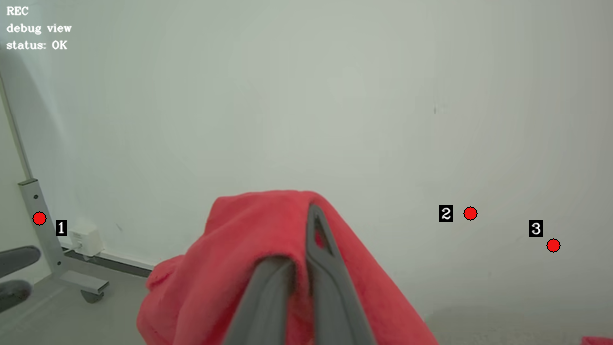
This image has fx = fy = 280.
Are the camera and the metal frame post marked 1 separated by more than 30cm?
Yes.

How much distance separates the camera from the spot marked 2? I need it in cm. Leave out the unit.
55.9

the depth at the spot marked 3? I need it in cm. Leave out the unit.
53.0

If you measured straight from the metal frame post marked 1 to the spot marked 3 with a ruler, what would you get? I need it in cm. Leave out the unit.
126.3

